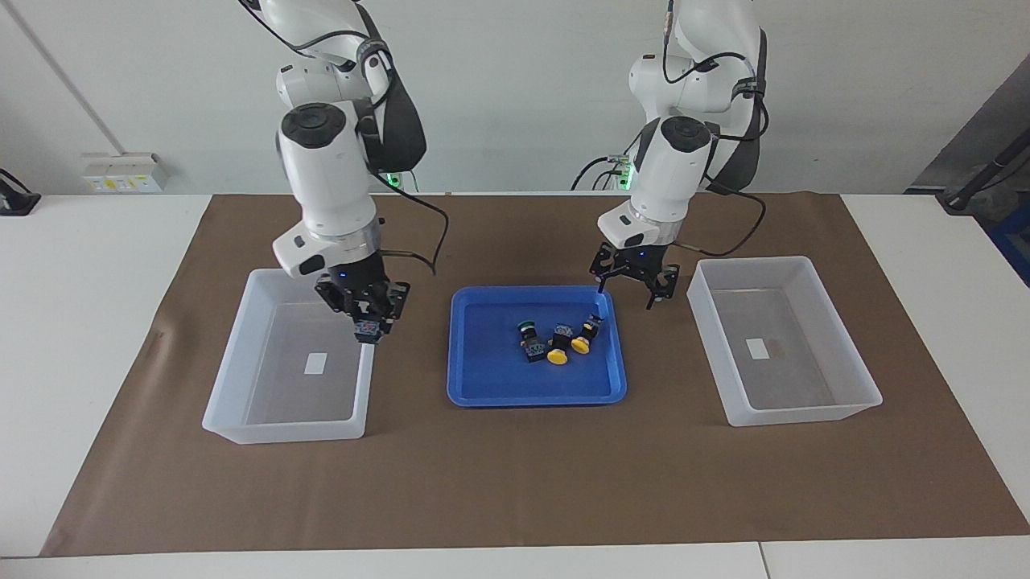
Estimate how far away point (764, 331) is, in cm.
101.4
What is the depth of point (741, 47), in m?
0.745
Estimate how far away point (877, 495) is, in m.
0.840
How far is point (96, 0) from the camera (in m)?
1.415
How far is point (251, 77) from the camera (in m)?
1.619
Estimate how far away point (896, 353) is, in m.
1.006
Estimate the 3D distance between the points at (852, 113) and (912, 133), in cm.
30.6
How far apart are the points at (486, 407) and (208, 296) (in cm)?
64.5
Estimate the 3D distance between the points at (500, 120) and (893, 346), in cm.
137.2
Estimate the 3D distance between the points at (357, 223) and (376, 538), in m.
0.510
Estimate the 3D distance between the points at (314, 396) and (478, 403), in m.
0.307
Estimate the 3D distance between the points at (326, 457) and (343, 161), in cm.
55.3
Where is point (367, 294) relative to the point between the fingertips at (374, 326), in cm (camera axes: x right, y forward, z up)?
1.4, -8.7, 5.2
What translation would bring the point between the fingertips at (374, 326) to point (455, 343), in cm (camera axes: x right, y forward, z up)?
10.7, 17.6, -4.6
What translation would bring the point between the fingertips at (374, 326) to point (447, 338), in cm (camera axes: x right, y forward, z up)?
8.9, 19.5, -3.7
